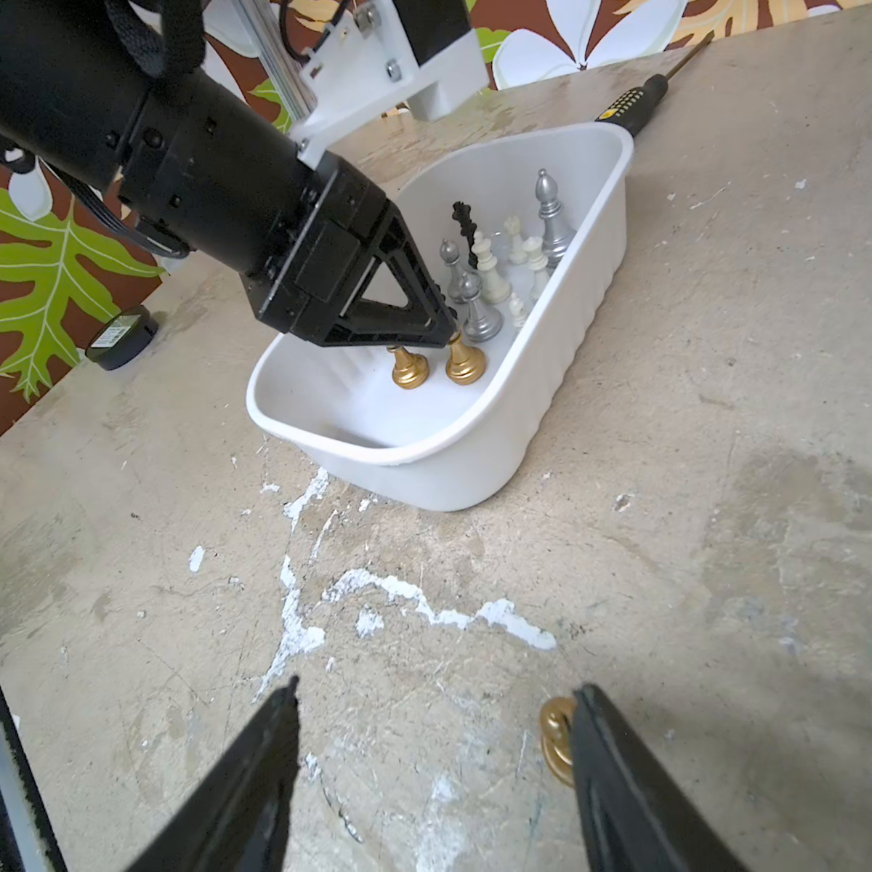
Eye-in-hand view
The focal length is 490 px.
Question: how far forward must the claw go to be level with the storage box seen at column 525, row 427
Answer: 150 mm

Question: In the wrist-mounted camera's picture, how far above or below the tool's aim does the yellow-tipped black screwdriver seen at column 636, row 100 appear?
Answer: 135 mm up

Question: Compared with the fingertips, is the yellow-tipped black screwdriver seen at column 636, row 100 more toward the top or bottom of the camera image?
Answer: top

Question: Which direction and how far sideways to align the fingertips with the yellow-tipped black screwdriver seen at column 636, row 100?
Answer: 156 mm to the right

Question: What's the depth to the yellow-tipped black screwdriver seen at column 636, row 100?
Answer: 382 mm

